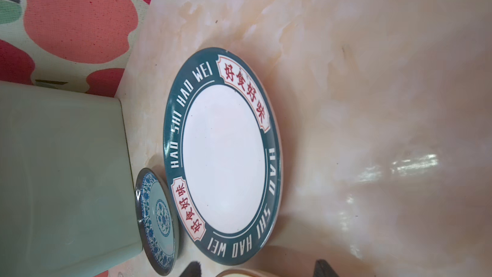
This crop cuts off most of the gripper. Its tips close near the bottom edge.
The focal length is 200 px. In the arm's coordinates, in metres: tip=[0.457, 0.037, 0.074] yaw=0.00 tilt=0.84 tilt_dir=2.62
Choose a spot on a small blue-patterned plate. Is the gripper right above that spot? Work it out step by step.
Small blue-patterned plate: at (157, 221)
Going straight down, the gripper lands at: (315, 229)
Gap right in the picture ≈ -0.276 m
Gap up in the picture ≈ -0.070 m, ignoring height (the point only appears above the landing spot because of the viewpoint)
Picture right, in the arm's axes = (cos(yaw), sin(yaw)) = (cos(0.00), sin(0.00)) = (1.000, 0.000)
Picture up, in the arm's axes = (-sin(yaw), cos(yaw)) = (0.000, 1.000)
Move = gap right × picture right + gap up × picture up = -0.276 × (1.000, 0.000) + (-0.070) × (0.000, 1.000) = (-0.276, -0.070) m
Target = tip + move = (0.457, 0.037) + (-0.276, -0.070) = (0.181, -0.033) m
Distance to move = √((-0.276)² + (-0.070)²) = 0.285 m
Lined up (within 0.02 m)? 0.285 ≥ 0.02, so no
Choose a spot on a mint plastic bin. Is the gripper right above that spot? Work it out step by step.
Mint plastic bin: at (51, 190)
Going straight down, the gripper lands at: (315, 229)
Gap right in the picture ≈ -0.392 m
Gap up in the picture ≈ -0.020 m, ignoring height (the point only appears above the landing spot because of the viewpoint)
Picture right, in the arm's axes = (cos(yaw), sin(yaw)) = (cos(0.00), sin(0.00)) = (1.000, 0.000)
Picture up, in the arm's axes = (-sin(yaw), cos(yaw)) = (0.000, 1.000)
Move = gap right × picture right + gap up × picture up = -0.392 × (1.000, 0.000) + (-0.020) × (0.000, 1.000) = (-0.392, -0.020) m
Target = tip + move = (0.457, 0.037) + (-0.392, -0.020) = (0.065, 0.017) m
Distance to move = √((-0.392)² + (-0.020)²) = 0.393 m
Lined up (within 0.02 m)? 0.393 ≥ 0.02, so no
